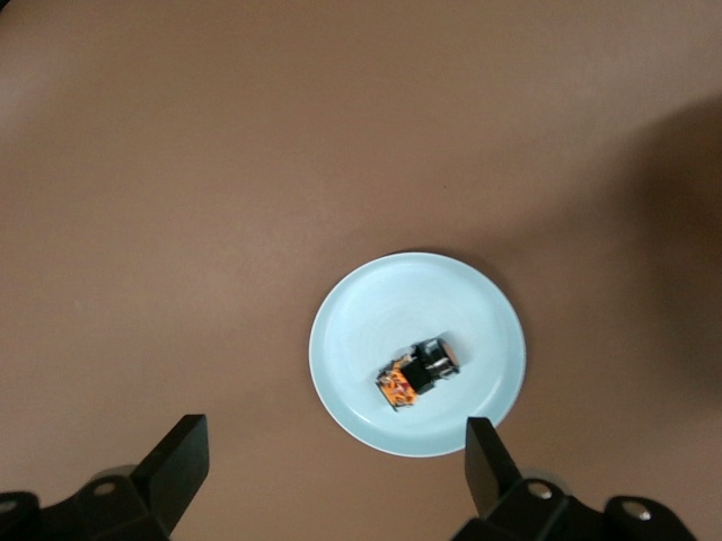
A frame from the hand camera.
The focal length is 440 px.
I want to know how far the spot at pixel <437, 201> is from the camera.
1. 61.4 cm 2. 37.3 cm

2. 37.3 cm

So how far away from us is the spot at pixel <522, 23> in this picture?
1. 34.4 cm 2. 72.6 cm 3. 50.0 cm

1. 34.4 cm

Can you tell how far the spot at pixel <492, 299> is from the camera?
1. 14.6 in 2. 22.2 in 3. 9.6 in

1. 14.6 in

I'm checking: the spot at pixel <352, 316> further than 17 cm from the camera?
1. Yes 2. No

1. Yes

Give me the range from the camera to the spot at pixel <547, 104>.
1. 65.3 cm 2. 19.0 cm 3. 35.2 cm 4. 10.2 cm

3. 35.2 cm

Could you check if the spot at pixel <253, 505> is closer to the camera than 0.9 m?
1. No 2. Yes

2. Yes

